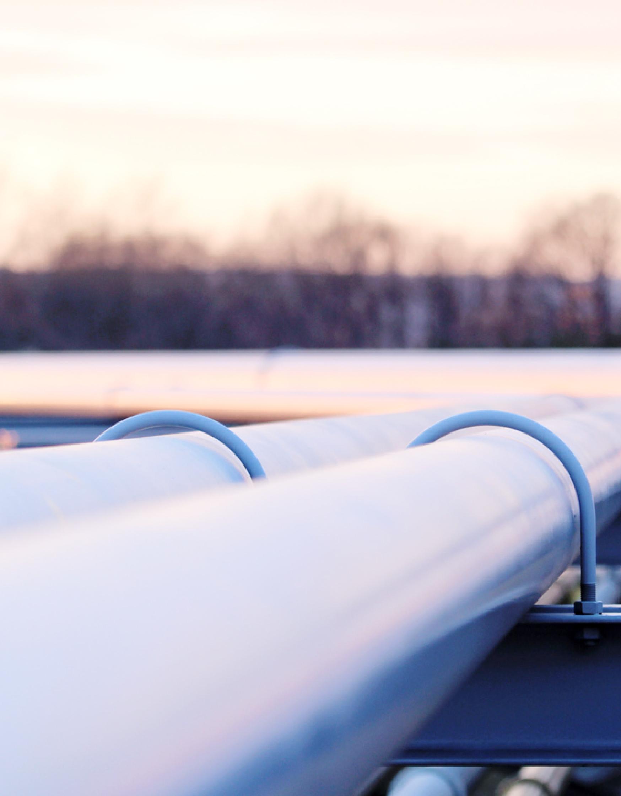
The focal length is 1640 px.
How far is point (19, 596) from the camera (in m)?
0.867
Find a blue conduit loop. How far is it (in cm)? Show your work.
Pixel: (568, 465)
Edges: (479, 410), (602, 611)
Size in the image = sqrt((602 - 479)**2 + (611 - 410)**2) = 236 px
Real size ~ 23.0 cm
Distance = focal length * real size / size in the image = 1640 * 23.0 / 236 = 159.8 cm
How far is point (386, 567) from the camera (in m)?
1.053
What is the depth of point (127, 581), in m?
0.896
